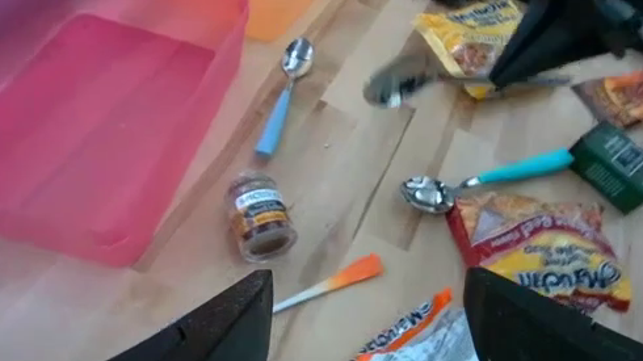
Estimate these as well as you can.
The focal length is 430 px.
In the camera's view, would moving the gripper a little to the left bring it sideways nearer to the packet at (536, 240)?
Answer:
no
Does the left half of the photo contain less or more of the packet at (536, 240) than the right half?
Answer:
less
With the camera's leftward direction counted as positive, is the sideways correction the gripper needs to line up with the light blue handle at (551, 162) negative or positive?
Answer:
negative
